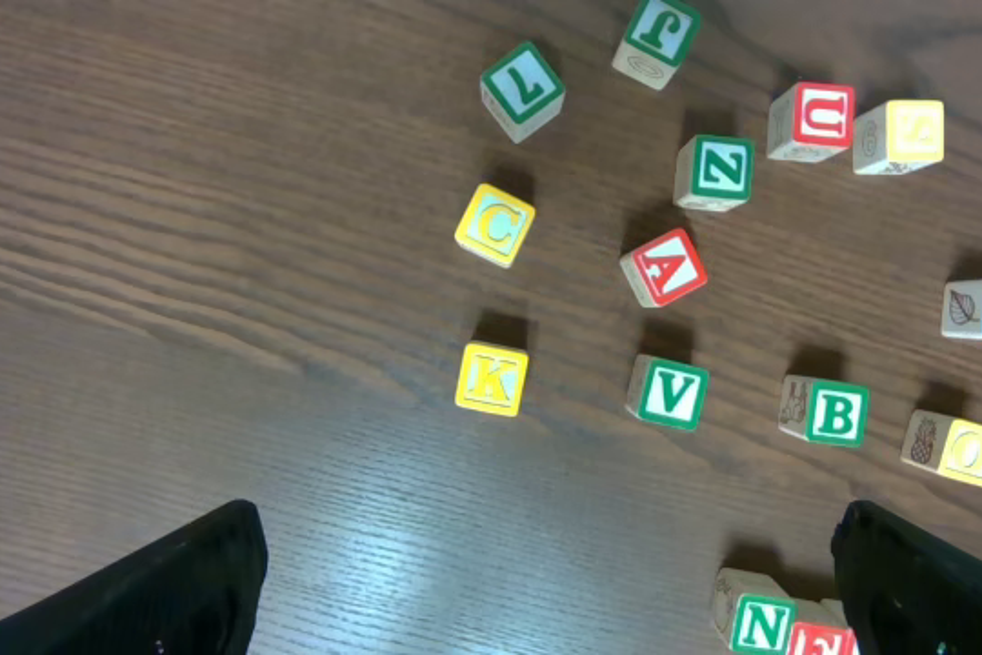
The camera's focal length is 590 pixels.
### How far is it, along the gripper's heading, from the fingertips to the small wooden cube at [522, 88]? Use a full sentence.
In the gripper's forward direction, the gap from the tips to the small wooden cube at [522, 88] measures 22.6 centimetres.

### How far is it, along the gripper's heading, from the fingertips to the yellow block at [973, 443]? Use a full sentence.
In the gripper's forward direction, the gap from the tips to the yellow block at [973, 443] measures 17.0 centimetres.

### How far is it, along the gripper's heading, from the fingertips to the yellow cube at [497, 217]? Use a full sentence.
In the gripper's forward direction, the gap from the tips to the yellow cube at [497, 217] measures 20.0 centimetres.

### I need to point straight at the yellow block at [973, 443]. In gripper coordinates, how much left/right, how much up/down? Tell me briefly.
Move the gripper 21.7 centimetres right and 11.0 centimetres down.

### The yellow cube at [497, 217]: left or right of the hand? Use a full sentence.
Relative to my fingers, the yellow cube at [497, 217] is on my left.

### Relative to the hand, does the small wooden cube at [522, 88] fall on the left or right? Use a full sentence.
To line up with the small wooden cube at [522, 88], the gripper must shift left.

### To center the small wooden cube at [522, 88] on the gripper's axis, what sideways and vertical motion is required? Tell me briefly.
The gripper should go 1.0 centimetres left and 5.1 centimetres up.

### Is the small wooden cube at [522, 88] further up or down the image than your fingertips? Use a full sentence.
The small wooden cube at [522, 88] is further up in the image.

